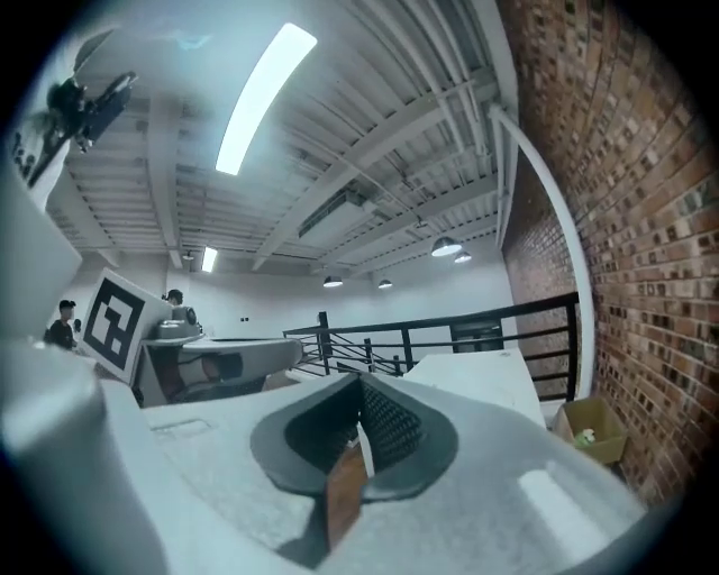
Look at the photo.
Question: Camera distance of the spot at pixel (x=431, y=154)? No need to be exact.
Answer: Depth: 6 ft.

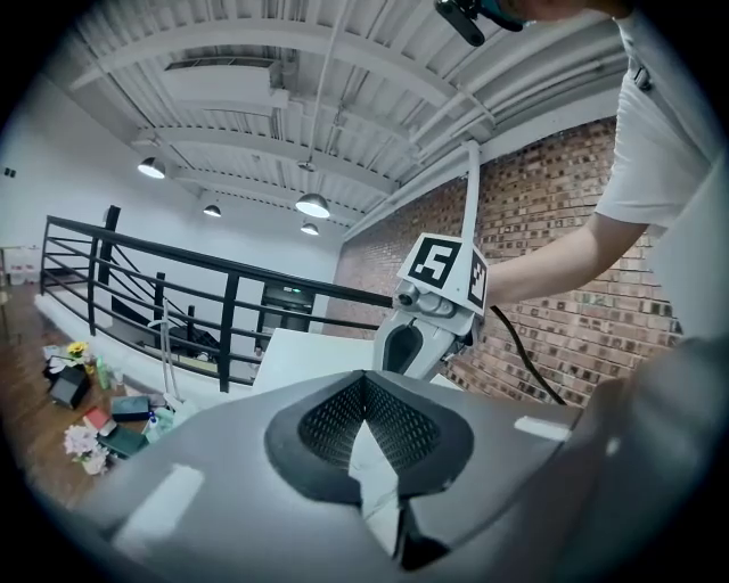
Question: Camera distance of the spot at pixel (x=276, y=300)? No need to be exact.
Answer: Depth: 20 ft.

